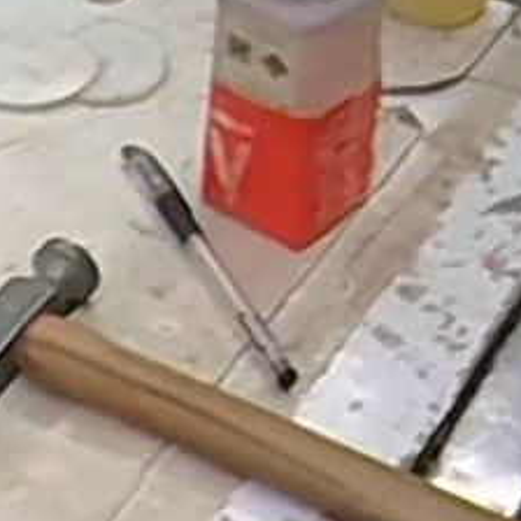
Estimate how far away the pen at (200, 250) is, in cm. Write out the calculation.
Edges: (127, 144), (296, 382)
Physical span across the view ≈ 11.7 cm
Span in pixels = √((296 - 127)² + (382 - 144)²) = 292 px
Focal length ≈ 1480 px
Depth = focal length × physical span / span in pixels = 1480 × 11.7 / 292 = 59.3 cm
